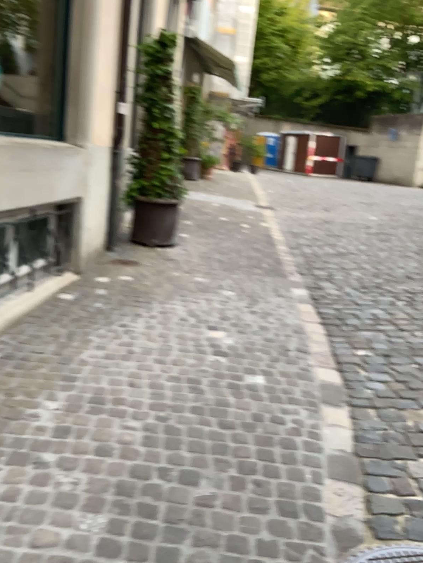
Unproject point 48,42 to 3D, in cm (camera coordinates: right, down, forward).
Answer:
(-127, -188, 448)

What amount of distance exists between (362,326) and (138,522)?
2685 millimetres

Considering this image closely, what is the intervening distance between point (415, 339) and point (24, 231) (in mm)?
2850

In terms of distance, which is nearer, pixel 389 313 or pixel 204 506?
pixel 204 506

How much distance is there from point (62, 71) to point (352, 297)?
304cm

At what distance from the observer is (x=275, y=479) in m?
2.36

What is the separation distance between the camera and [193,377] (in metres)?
3.18

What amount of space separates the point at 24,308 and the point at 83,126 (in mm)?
1571

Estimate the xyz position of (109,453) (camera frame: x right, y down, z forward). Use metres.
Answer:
(-0.43, 0.73, 2.39)

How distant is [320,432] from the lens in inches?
109

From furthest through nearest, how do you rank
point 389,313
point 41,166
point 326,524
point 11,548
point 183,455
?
point 389,313, point 41,166, point 183,455, point 326,524, point 11,548

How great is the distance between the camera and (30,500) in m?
2.07

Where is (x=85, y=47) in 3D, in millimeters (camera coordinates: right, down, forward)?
(-945, -1763, 4299)

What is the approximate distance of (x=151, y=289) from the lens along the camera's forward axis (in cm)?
463

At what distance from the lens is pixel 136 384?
3.01 metres

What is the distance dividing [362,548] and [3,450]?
4.77 feet

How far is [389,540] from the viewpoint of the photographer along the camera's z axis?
2.09 meters

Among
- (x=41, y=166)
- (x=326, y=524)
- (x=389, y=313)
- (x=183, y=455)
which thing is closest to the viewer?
(x=326, y=524)

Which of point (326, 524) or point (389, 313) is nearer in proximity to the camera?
point (326, 524)

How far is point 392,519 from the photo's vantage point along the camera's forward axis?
2.20m

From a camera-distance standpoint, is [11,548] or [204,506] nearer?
[11,548]

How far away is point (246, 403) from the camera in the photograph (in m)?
2.96

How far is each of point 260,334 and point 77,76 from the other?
240cm
